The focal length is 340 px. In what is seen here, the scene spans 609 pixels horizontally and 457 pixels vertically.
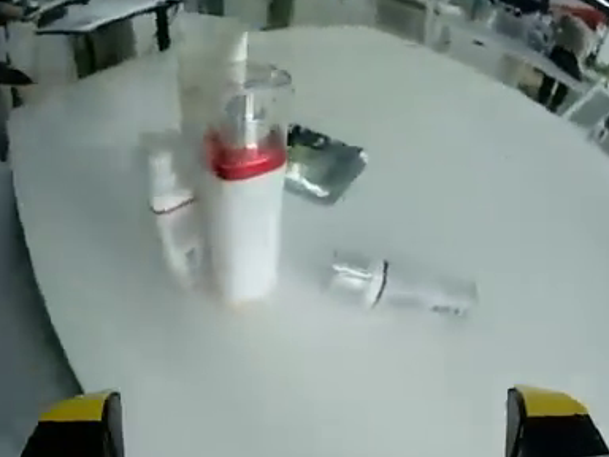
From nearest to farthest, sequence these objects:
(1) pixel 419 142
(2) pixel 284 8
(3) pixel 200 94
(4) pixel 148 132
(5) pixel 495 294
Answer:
(3) pixel 200 94 < (5) pixel 495 294 < (4) pixel 148 132 < (1) pixel 419 142 < (2) pixel 284 8

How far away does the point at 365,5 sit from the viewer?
218.5 cm

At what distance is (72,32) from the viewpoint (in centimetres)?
47.5

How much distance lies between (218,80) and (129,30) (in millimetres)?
2095

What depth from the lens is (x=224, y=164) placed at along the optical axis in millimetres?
155

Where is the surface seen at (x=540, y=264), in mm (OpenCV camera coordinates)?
(269, 37, 314)

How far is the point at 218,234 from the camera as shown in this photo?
18.4 cm

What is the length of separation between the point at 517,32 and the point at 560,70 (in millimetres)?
1562

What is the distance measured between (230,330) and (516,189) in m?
0.42

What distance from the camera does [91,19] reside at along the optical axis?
1.643ft

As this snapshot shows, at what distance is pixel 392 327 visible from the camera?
245mm

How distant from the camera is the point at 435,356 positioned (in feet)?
0.75

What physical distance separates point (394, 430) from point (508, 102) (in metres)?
0.87

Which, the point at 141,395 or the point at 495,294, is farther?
the point at 495,294

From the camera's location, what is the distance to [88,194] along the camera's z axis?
31.3 cm

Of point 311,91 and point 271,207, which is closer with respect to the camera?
point 271,207

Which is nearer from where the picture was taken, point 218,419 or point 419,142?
point 218,419

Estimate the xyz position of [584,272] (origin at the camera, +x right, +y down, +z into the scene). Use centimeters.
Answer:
(35.6, 4.9, 31.5)

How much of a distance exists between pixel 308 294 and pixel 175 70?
55.5cm

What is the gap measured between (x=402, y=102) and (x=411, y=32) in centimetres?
169.0

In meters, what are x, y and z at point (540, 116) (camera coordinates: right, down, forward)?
(0.640, -0.319, 0.719)

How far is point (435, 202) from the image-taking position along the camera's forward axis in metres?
0.36

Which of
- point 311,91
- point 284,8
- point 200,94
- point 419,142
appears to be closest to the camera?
point 200,94
